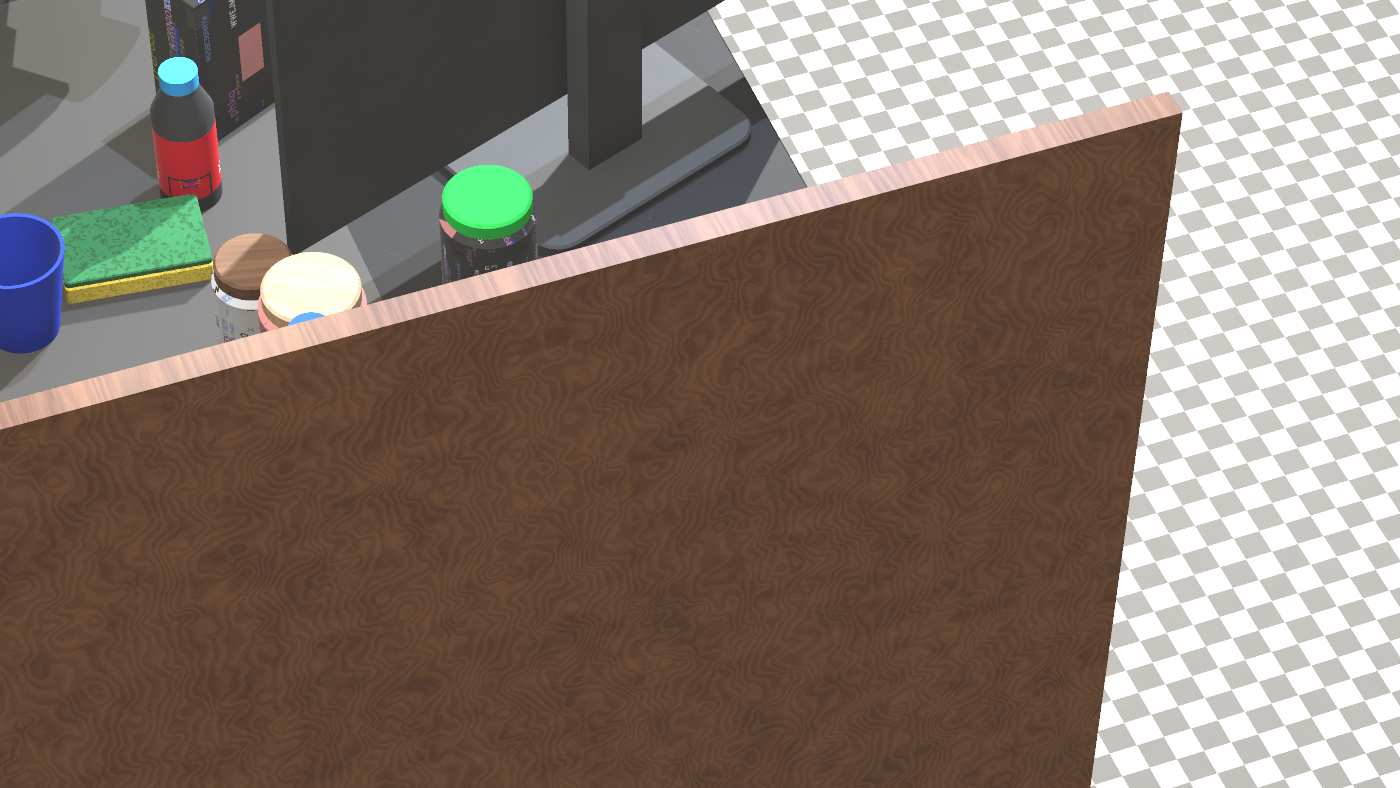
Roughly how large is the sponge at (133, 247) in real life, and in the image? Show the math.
Real span ≈ 11.0 cm
Opposite edges: (64, 260), (206, 235)
Apparent span = √((206 - 64)² + (260 - 235)²) = 144 px
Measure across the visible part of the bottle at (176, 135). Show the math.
Real span ≈ 4.9 cm
Opposite edges: (153, 138), (216, 131)
Apparent span = √((216 - 153)² + (138 - 131)²) = 63 px
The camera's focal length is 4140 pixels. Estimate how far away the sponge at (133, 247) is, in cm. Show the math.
Distance = focal length · real span / apparent span = 4140 · 11.0 / 144 = 316.2 cm
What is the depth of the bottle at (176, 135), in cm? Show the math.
Distance = focal length · real span / apparent span = 4140 · 4.9 / 63 = 322.0 cm
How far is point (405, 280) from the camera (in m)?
3.190
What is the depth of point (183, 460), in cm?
241.0
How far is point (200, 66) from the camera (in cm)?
321.8
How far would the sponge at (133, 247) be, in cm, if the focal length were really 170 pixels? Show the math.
Distance = focal length · real span / apparent span = 170 · 11.0 / 144 = 13.0 cm
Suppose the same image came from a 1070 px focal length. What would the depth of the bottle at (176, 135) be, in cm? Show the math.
Distance = focal length · real span / apparent span = 1070 · 4.9 / 63 = 83.2 cm
